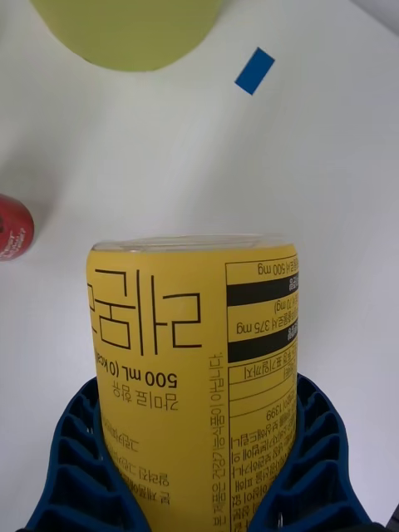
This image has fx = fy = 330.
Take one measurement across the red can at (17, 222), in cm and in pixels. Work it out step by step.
Actual size ≈ 4.3 cm
Opposite edges: (17, 201), (17, 257)
Size in pixels = 257 − 201 = 56 px
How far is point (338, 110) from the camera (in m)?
0.29
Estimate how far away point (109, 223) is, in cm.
27.1
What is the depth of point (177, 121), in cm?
27.4
